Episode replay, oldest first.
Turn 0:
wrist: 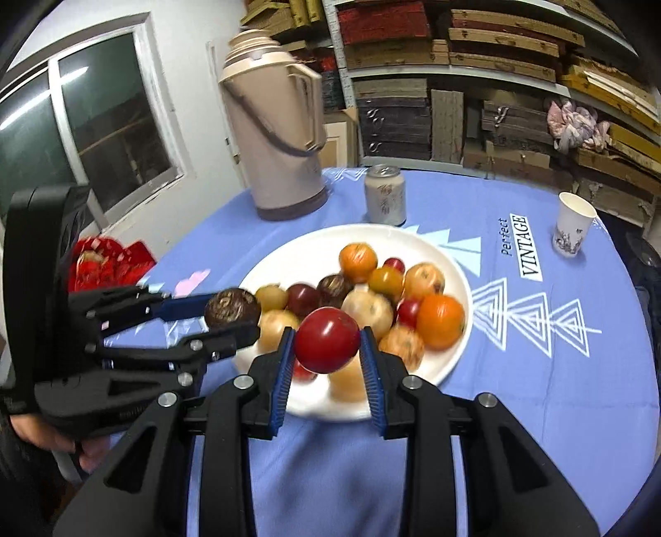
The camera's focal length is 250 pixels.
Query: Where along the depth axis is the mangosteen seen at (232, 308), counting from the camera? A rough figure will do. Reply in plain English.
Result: The camera is 16cm from the mangosteen seen at (232, 308).
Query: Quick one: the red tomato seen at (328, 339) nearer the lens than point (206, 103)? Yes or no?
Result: yes
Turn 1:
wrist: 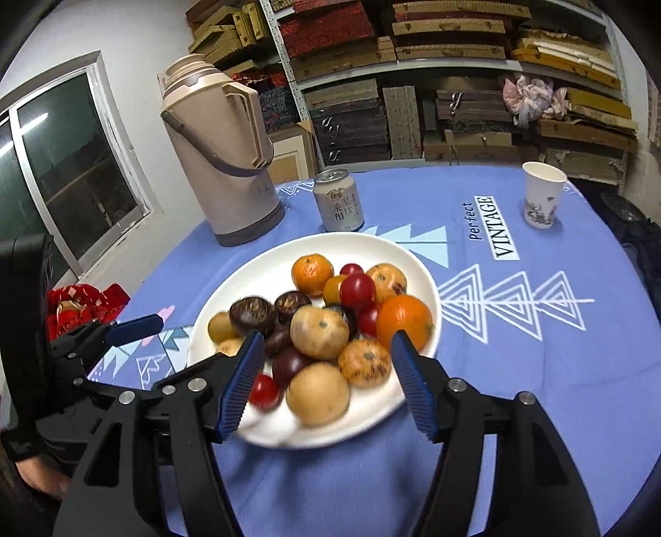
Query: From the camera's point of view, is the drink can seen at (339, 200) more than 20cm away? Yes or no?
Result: yes
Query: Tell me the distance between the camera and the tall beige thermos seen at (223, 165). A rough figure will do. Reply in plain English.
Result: Somewhere near 35cm.
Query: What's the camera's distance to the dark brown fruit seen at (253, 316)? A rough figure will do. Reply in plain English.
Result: Estimated at 21cm.
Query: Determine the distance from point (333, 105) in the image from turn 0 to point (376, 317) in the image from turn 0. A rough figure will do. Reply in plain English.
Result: Somewhere around 143cm.
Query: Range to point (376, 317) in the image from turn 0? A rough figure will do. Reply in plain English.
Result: The camera is 20cm from point (376, 317) in the image from turn 0.
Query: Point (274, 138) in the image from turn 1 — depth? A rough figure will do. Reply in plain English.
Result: About 124cm from the camera.
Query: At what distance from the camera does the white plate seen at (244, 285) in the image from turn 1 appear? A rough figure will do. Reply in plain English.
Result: 32cm, roughly.
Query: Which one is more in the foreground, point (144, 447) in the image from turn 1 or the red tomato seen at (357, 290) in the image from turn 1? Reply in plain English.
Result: Point (144, 447) in the image from turn 1 is closer to the camera.
